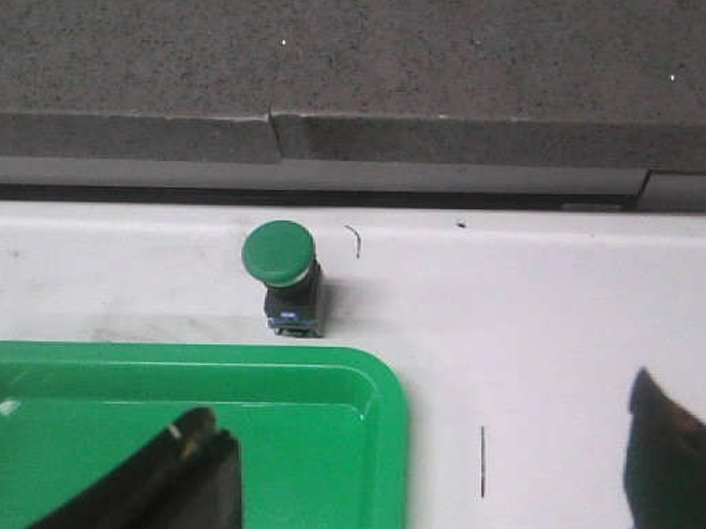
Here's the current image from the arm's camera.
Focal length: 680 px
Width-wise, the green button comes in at 1.4 in.
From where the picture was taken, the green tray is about 15.0 in away.
